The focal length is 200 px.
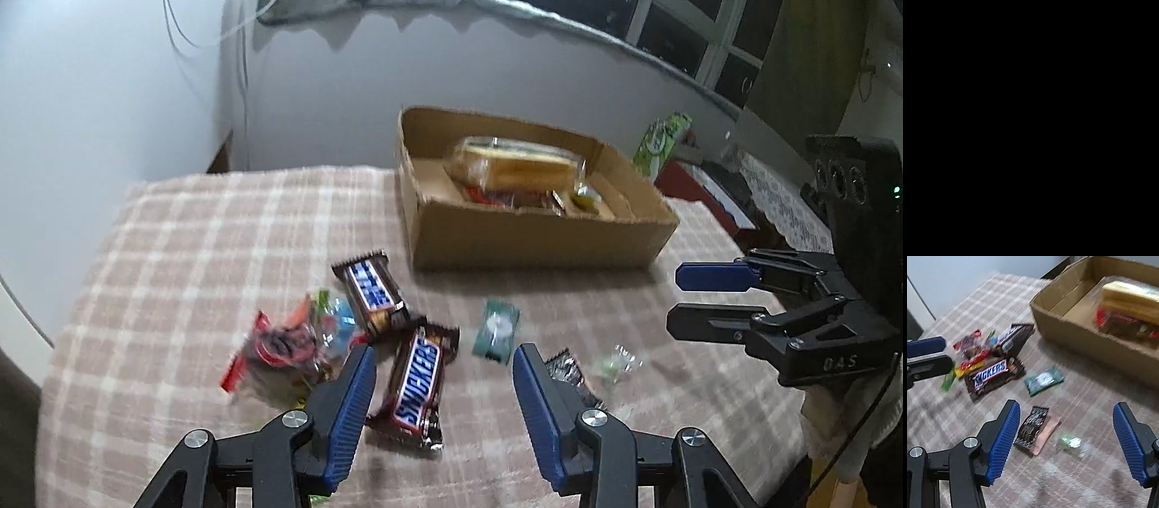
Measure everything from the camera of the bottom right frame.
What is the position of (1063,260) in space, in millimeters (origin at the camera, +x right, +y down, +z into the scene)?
(108, -479, 661)

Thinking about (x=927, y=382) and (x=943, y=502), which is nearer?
(x=943, y=502)

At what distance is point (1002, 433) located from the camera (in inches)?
3.47

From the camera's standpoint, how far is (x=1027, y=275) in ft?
1.903

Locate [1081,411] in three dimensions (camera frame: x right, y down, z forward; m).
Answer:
(0.051, 0.033, 0.208)

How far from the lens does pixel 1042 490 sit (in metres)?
0.174

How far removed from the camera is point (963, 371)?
10.82 inches

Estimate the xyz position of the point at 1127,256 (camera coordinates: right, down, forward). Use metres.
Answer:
(0.330, -0.449, 0.533)

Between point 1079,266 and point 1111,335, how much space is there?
0.130 m

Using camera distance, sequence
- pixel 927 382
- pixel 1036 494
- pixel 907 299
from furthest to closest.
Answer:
pixel 907 299
pixel 927 382
pixel 1036 494

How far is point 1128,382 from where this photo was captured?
20.5 centimetres

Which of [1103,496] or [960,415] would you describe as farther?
[960,415]

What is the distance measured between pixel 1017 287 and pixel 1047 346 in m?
0.195

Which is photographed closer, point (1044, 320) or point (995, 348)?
point (1044, 320)

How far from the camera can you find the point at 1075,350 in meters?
0.240

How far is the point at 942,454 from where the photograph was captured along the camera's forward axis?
0.077 meters

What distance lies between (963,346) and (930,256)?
26.6cm

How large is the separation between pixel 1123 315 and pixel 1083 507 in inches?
8.73

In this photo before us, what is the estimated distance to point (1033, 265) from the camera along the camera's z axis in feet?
1.874

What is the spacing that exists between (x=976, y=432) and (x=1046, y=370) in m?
0.119

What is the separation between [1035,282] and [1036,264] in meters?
0.283

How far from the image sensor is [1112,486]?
6.11 inches

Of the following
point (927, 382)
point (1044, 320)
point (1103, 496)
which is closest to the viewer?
point (1103, 496)
